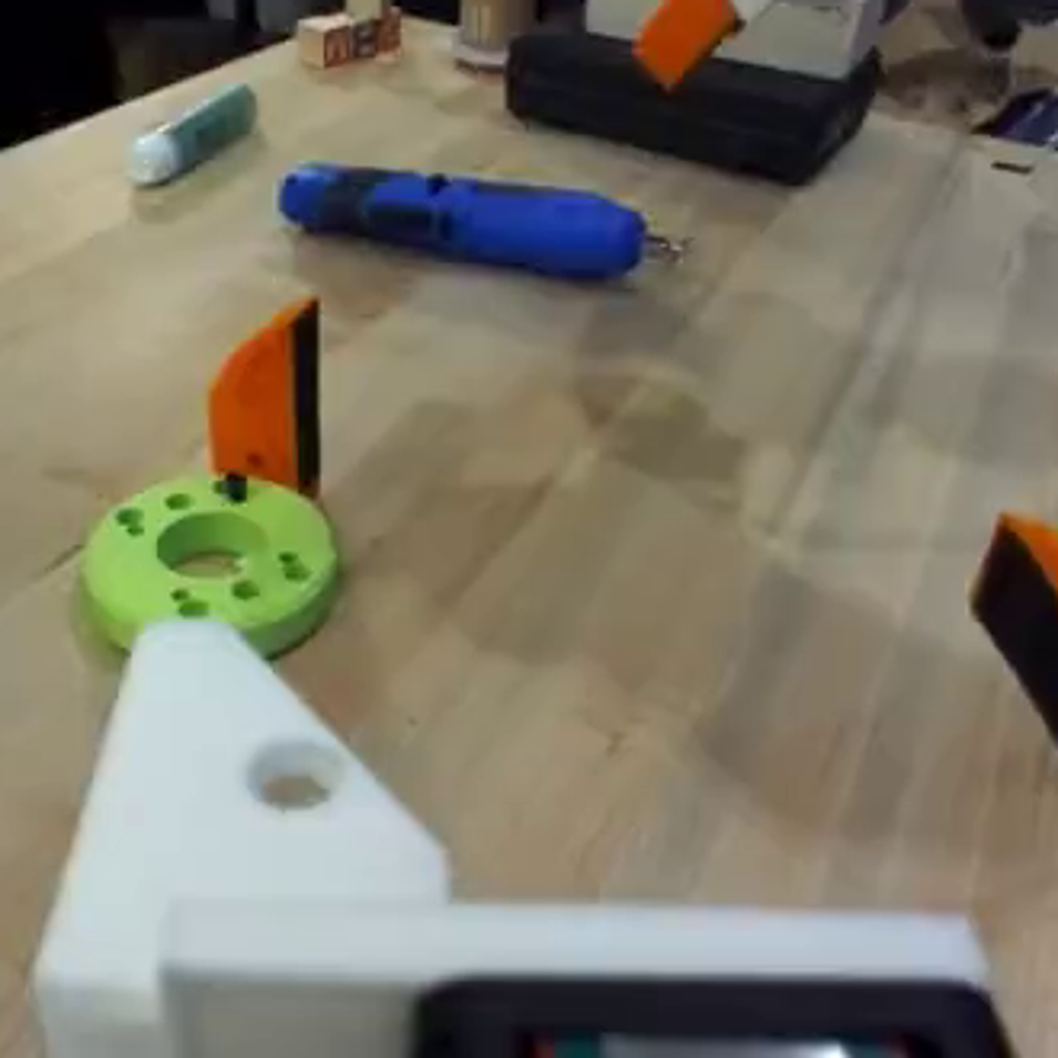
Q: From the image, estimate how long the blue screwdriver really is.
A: Probably 0.207 m.
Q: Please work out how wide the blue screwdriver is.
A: Maybe 0.046 m.
